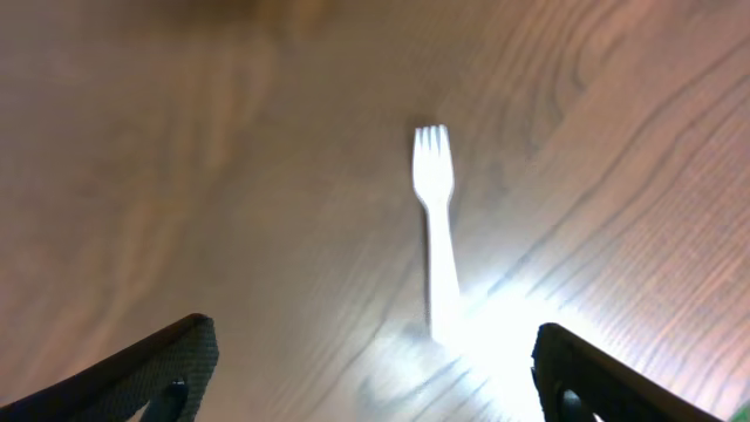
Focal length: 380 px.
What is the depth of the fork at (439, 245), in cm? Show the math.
True size: about 16.8 cm
Edge pixels: (428, 127), (450, 344)
Apparent size = sqrt((450 - 428)^2 + (344 - 127)^2) = 218 px
Depth = focal length * true size / apparent size = 380 * 16.8 / 218 = 29.3 cm
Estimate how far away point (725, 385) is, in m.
0.31
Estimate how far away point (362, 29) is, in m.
0.25
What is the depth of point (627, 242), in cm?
28.3
